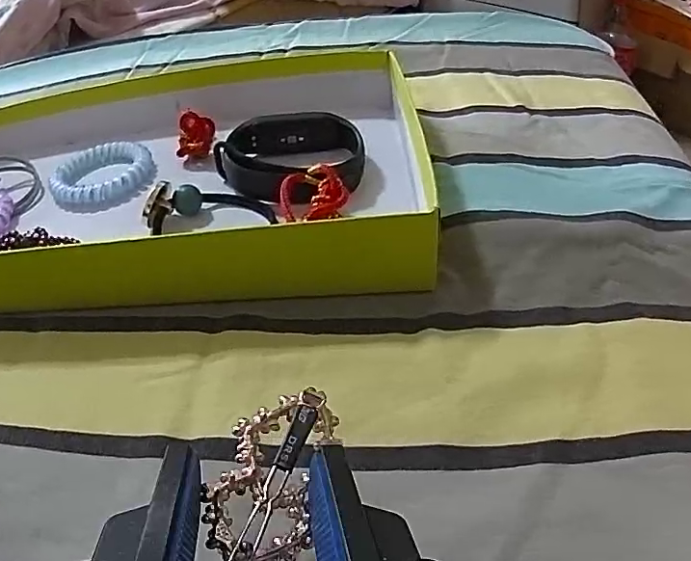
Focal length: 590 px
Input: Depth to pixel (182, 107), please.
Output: 31.3 cm
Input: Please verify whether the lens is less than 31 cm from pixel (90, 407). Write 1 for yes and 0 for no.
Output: 1
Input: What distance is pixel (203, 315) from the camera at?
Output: 20.8 cm
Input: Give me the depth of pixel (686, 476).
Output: 14.7 cm
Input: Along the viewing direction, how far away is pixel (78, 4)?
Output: 78.0 cm
